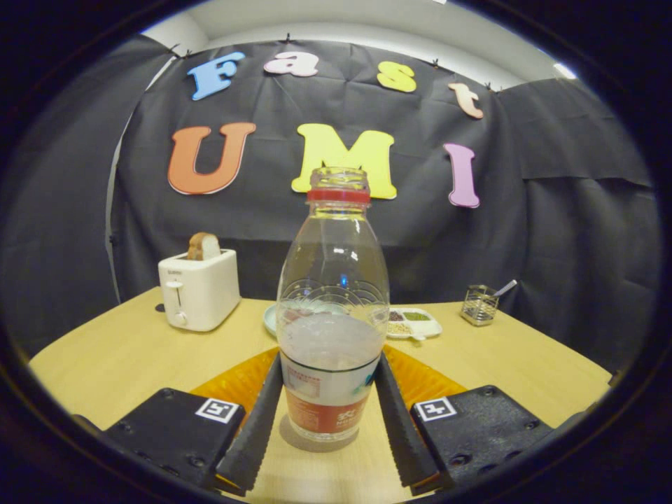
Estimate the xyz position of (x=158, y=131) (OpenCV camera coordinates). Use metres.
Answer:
(-0.604, -0.492, 0.499)

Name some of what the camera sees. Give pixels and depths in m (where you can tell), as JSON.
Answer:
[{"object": "desk", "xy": [111, 357]}, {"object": "toaster", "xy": [199, 288], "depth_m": 0.337}, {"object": "sectioned dish", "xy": [412, 323], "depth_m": 0.444}, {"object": "uncapped bottle", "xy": [331, 316], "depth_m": 0.099}]

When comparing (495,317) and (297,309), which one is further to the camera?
(495,317)

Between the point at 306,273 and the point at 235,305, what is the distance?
0.46 m

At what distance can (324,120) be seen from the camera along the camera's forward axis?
0.63 m

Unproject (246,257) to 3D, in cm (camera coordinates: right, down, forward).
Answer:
(-24.7, 1.5, 59.7)

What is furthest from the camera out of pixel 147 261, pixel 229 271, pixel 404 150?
pixel 404 150

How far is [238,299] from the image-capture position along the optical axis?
51.0cm

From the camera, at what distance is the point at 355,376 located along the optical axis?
4.00 inches

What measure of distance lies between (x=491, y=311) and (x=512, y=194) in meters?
0.68

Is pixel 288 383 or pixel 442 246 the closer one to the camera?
pixel 288 383

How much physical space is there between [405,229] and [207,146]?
68.8cm

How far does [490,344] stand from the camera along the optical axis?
0.36 meters

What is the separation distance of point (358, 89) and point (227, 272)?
83.1 centimetres

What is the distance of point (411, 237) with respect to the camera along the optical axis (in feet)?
2.27

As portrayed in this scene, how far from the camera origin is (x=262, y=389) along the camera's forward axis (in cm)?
8.8

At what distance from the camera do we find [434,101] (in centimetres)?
69.1

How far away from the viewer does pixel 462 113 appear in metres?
0.71
